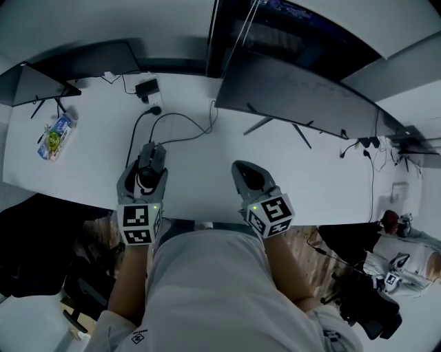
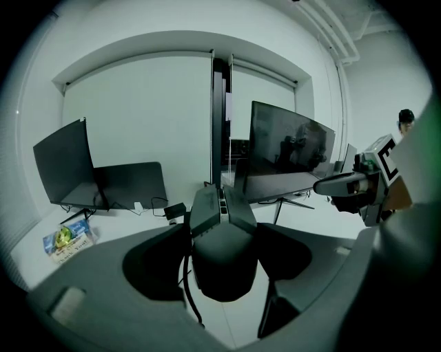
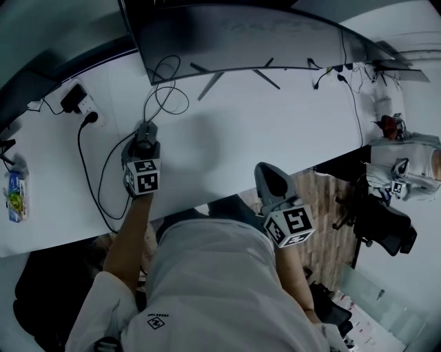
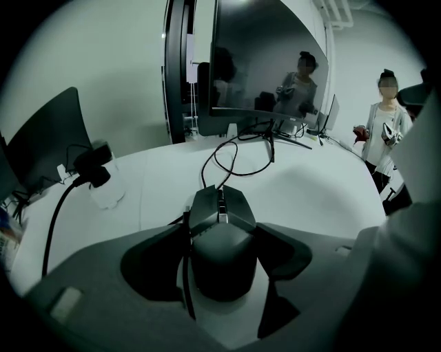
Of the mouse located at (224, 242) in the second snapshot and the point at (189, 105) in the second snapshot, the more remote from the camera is the point at (189, 105) in the second snapshot.
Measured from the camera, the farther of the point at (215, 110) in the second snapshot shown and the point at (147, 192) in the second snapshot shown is the point at (215, 110) in the second snapshot shown.
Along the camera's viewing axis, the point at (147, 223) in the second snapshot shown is 391 mm out.
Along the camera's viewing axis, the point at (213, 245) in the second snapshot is 77 mm out.
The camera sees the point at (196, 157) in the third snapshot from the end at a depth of 658 mm.
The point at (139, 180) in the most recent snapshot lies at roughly 173 mm from the camera.
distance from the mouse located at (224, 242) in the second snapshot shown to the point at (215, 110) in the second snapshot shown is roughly 785 mm
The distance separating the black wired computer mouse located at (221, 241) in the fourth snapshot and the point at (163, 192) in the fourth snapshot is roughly 124 mm.
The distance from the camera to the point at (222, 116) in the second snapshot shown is 694 mm.
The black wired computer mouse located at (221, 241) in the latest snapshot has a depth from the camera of 78 mm.
